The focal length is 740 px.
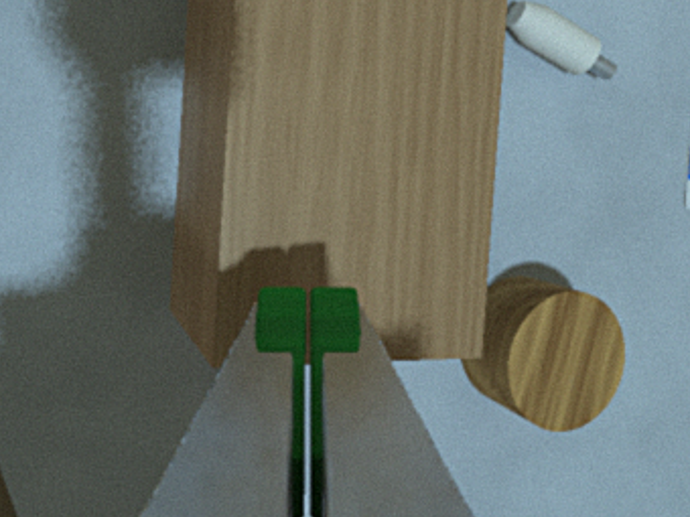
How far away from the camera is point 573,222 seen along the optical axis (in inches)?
9.02

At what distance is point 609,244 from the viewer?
23.6 cm

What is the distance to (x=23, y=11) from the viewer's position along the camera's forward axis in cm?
16.2

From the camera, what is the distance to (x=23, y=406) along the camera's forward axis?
17.6 cm

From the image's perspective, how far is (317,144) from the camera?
0.140 m

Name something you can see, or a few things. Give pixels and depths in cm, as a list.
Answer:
- cylinder (548, 353): 20.2 cm
- plug (559, 39): 20.4 cm
- block (339, 132): 14.1 cm
